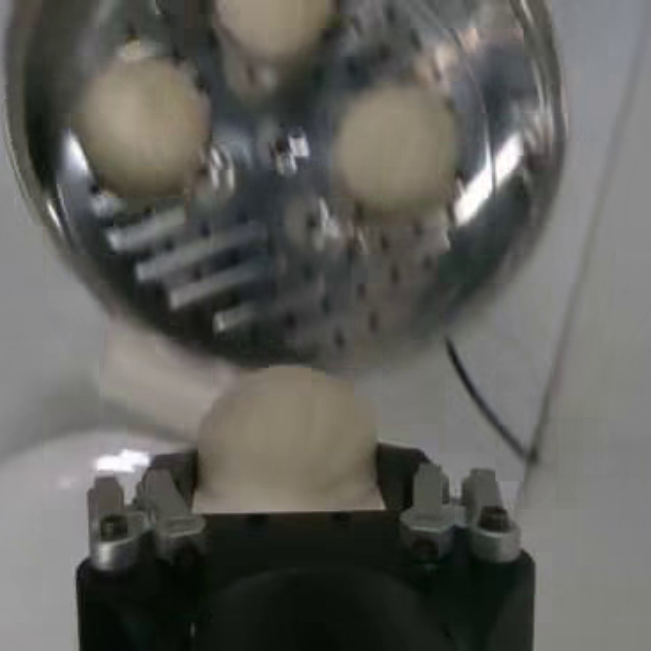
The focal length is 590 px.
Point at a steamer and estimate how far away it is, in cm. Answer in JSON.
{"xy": [287, 179], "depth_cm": 36.3}
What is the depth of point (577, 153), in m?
0.553
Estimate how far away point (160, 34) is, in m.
0.370
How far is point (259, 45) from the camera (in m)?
0.350
